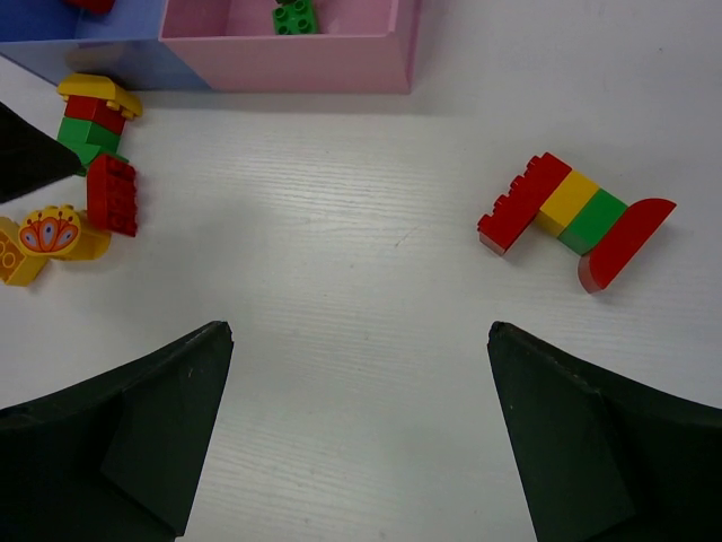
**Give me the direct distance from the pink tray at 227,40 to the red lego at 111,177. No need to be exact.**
Best guess: 6 inches.

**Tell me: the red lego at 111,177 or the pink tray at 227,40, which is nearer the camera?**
Should be the pink tray.

